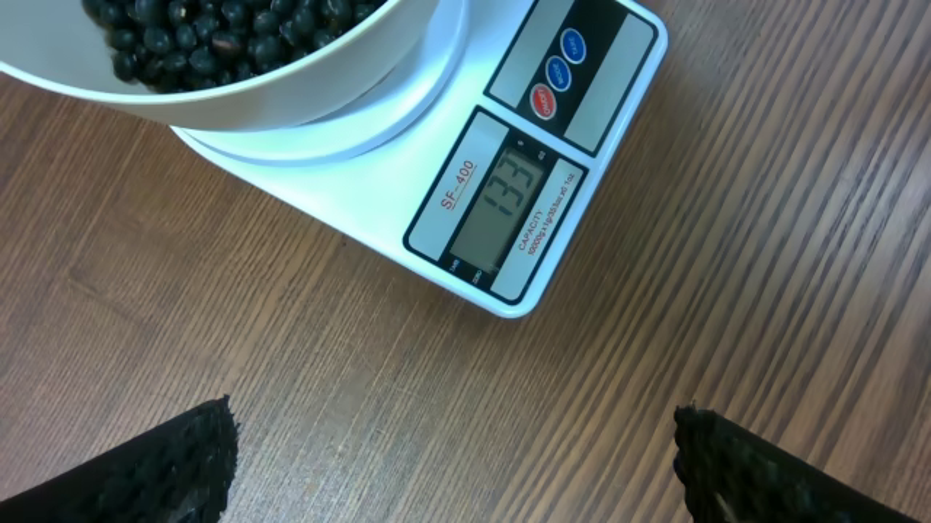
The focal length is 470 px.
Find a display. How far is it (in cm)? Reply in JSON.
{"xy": [505, 196], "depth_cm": 20.0}
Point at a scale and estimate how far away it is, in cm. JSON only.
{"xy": [451, 167], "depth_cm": 19.8}
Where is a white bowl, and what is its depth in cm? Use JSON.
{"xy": [53, 44], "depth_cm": 14.9}
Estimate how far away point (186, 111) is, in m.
0.122
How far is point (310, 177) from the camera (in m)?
0.196
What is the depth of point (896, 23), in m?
0.229
